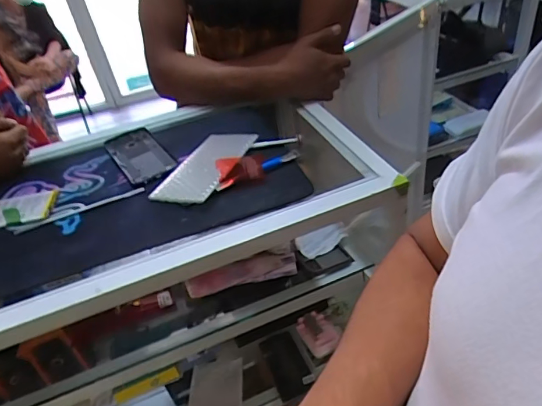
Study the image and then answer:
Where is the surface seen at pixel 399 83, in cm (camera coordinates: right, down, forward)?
(35.7, -33.3, 121.9)

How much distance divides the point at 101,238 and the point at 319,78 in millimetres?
434

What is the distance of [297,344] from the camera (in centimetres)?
92.7

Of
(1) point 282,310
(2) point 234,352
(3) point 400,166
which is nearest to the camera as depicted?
(1) point 282,310

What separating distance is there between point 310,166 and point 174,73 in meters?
0.309

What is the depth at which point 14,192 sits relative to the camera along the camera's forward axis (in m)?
0.641

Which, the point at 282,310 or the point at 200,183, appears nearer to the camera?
the point at 200,183

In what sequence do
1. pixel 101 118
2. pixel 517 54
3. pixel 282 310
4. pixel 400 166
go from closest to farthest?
pixel 282 310, pixel 517 54, pixel 400 166, pixel 101 118

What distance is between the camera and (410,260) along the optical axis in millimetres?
394

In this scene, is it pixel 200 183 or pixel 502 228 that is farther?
pixel 200 183

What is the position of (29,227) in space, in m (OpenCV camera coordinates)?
(-0.307, 0.031, 0.584)

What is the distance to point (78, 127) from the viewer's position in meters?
2.458

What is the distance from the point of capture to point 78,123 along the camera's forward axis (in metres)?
2.427

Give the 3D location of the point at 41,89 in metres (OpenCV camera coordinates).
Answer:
(-0.993, -0.490, 1.978)

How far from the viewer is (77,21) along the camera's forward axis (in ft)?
6.106

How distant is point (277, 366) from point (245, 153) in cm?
47.1

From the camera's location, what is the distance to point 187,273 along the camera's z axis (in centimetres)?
51.7

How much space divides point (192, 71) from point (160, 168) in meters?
0.204

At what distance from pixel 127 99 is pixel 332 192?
233.5 cm

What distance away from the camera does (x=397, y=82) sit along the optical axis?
3.988ft

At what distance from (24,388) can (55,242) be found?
48.1 cm

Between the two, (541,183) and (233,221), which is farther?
(233,221)

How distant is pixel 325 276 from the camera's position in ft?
2.343
